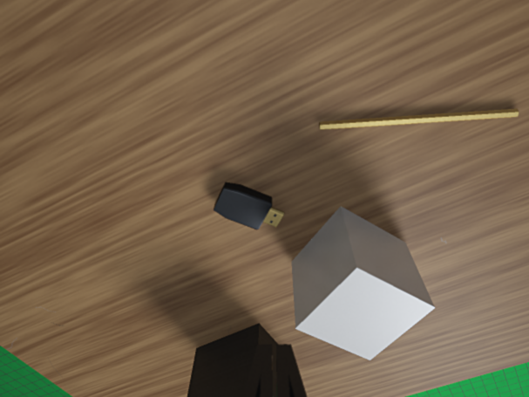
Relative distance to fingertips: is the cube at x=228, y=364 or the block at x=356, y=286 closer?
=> the block
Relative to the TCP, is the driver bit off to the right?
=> yep
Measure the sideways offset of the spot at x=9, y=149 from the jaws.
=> left by 4.0 inches
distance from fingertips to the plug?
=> 2.9 inches
